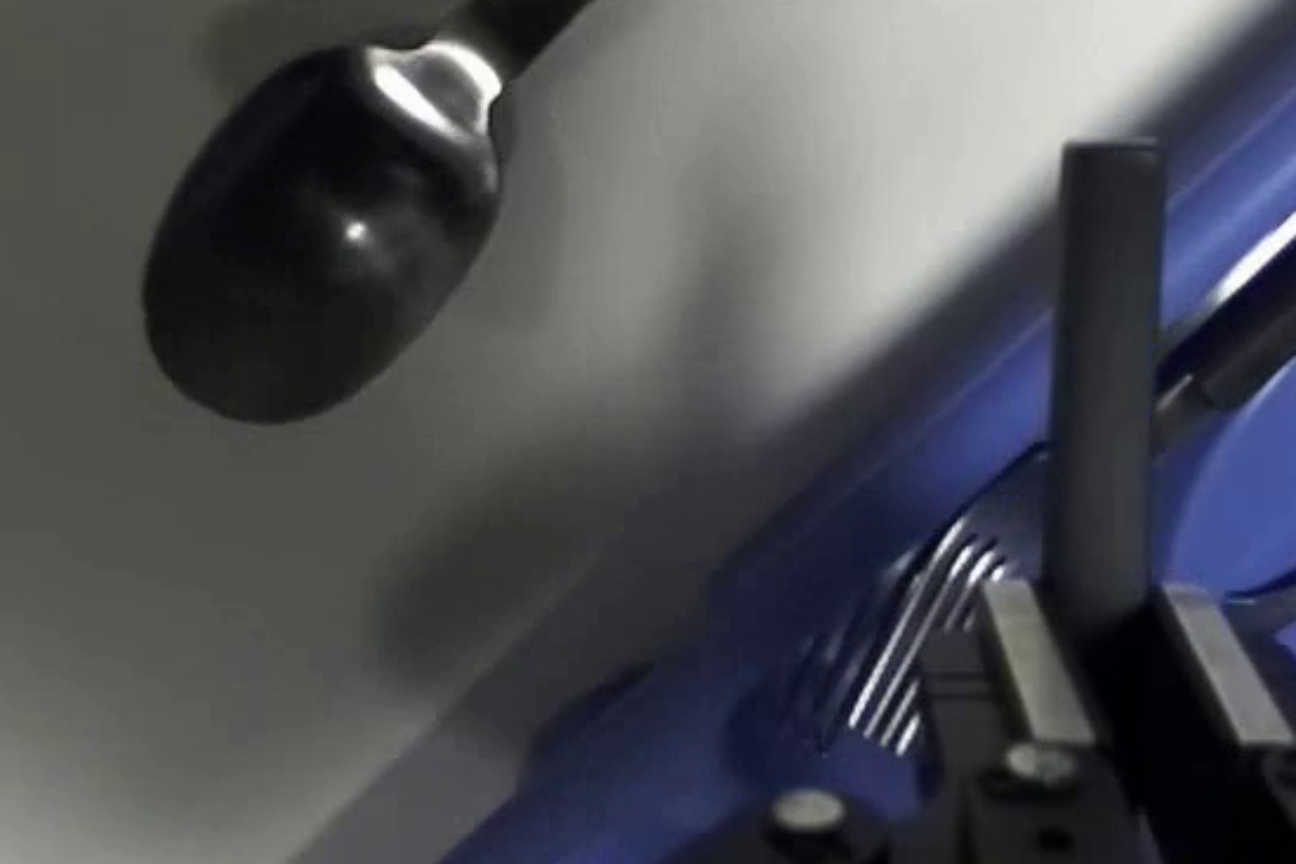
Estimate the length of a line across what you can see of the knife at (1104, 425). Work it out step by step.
Physical size: about 5.0 cm
Opposite edges: (1098, 635), (1113, 143)
Size in pixels = sqrt((1113 - 1098)^2 + (635 - 143)^2) = 492 px
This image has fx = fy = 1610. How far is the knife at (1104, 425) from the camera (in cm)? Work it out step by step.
Depth = focal length * physical size / size in pixels = 1610 * 5.0 / 492 = 16.4 cm
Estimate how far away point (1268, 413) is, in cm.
28.1
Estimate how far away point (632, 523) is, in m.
0.283
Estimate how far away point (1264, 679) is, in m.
0.147
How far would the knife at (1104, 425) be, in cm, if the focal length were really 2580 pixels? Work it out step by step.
Depth = focal length * physical size / size in pixels = 2580 * 5.0 / 492 = 26.2 cm
